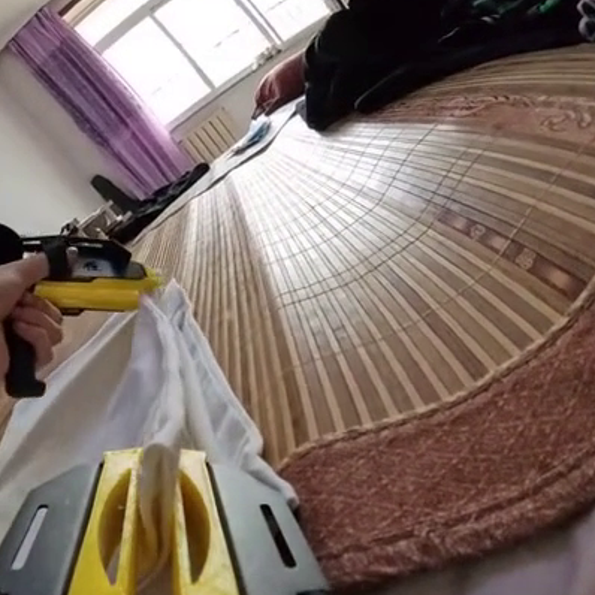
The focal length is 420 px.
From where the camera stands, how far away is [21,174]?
4.653 metres

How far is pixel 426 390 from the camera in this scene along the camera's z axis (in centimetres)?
28.8

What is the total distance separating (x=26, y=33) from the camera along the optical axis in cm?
522.2

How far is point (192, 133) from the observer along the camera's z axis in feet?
20.828

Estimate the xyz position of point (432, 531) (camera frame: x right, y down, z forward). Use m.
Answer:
(0.077, 0.113, 0.198)

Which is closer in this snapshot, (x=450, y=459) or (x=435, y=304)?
(x=450, y=459)

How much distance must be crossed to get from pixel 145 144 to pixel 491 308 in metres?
6.686

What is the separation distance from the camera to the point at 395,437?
265 millimetres

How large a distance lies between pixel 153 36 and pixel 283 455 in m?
7.363

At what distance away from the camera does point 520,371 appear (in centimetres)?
25.8

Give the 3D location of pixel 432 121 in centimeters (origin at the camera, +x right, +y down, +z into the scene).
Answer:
(20.4, -25.4, 60.5)

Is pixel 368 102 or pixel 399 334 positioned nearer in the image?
pixel 399 334

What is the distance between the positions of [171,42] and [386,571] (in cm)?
738.9

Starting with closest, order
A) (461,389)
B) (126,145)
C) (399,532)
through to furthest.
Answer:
(399,532) < (461,389) < (126,145)

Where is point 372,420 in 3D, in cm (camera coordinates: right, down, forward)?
(5.4, 8.1, 28.6)

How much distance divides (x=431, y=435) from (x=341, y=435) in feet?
0.199

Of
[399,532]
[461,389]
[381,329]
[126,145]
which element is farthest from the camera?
[126,145]

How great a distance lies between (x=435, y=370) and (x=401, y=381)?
2.6 cm

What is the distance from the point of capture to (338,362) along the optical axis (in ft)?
1.172

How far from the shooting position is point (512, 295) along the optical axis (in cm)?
31.2

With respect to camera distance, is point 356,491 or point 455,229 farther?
point 455,229

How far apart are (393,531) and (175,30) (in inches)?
292.15

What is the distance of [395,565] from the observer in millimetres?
188
